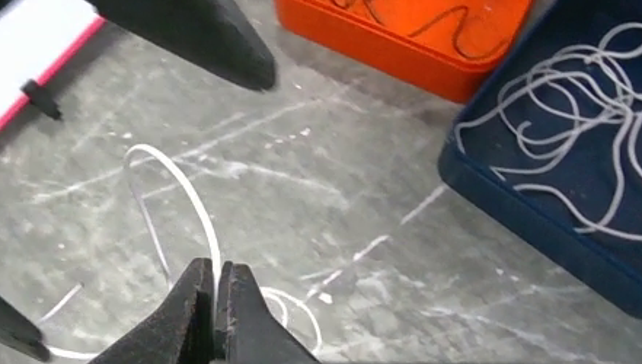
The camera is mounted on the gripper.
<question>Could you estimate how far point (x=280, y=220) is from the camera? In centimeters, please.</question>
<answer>47.1 centimeters, roughly.</answer>
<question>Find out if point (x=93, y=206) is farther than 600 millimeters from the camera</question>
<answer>nope</answer>
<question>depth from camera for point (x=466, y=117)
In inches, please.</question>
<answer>Somewhere near 18.2 inches.</answer>
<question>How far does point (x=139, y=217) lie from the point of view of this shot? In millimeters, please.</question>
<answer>Estimated at 476 millimeters.</answer>
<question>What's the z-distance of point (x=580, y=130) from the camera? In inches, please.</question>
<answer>Estimated at 18.0 inches.</answer>
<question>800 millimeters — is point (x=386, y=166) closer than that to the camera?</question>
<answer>yep</answer>
